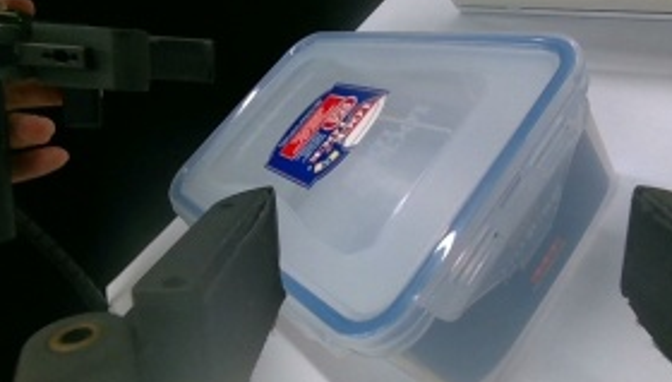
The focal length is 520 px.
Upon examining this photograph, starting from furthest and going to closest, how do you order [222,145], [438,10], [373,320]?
[438,10], [222,145], [373,320]

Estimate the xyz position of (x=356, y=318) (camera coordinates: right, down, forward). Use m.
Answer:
(0.006, 0.035, 0.145)

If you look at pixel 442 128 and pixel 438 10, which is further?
pixel 438 10

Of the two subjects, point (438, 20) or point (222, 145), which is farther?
point (438, 20)

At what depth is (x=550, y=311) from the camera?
181mm

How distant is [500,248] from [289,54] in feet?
0.651

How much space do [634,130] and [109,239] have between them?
43.4cm

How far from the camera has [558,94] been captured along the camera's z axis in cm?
14.9

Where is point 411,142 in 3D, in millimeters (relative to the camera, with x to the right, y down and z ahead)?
(26, -16, 176)

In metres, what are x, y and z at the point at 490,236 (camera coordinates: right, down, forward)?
(0.044, 0.013, 0.142)

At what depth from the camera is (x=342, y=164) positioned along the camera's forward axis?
0.193 m

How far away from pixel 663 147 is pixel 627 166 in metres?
0.015

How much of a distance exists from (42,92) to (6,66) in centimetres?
7.4

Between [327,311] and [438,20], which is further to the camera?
[438,20]

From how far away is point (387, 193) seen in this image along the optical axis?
16.8 cm

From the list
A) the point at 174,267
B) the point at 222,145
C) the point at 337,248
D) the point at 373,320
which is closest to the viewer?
the point at 174,267

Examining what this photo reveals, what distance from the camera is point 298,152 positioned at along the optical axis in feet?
0.716

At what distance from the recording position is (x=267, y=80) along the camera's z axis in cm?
29.9

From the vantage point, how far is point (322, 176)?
0.196m

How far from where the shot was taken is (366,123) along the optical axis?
0.659 feet

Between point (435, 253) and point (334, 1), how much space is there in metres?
0.477

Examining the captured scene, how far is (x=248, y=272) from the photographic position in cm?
8.3
